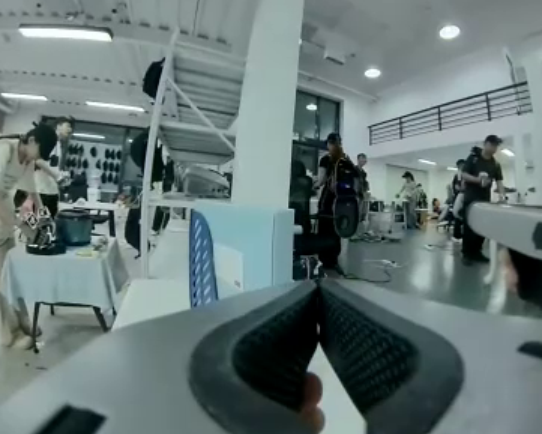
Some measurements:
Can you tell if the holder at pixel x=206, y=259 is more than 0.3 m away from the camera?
Yes

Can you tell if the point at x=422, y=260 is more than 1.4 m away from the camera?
Yes

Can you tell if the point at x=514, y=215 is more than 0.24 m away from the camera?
No

